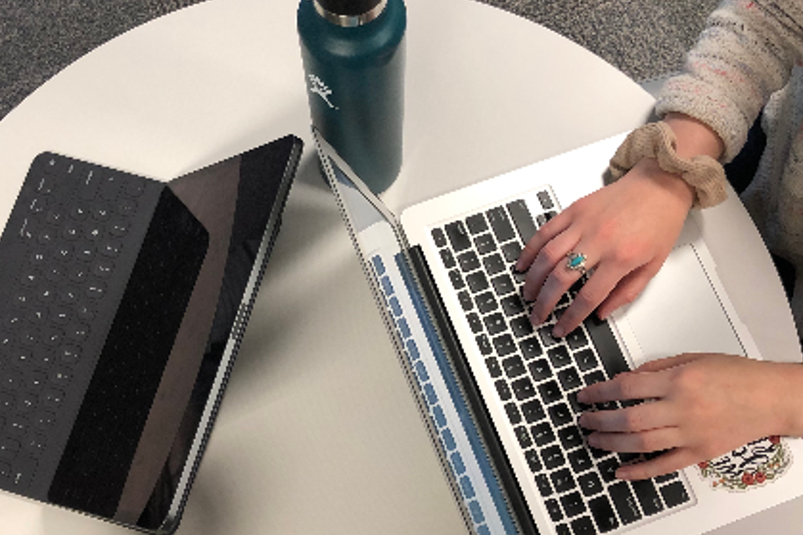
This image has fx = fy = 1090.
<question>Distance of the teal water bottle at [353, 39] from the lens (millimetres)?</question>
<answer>672 millimetres from the camera.</answer>
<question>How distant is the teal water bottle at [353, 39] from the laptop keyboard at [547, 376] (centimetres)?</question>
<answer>Close to 27.7 centimetres.</answer>
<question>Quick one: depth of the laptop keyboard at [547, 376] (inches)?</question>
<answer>It's 30.7 inches away.</answer>
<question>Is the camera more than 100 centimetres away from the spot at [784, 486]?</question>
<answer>No.</answer>
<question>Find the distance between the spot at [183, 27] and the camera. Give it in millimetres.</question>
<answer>The spot at [183, 27] sits about 900 millimetres away.</answer>
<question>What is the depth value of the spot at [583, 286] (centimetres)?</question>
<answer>Looks like 78.8 centimetres.</answer>
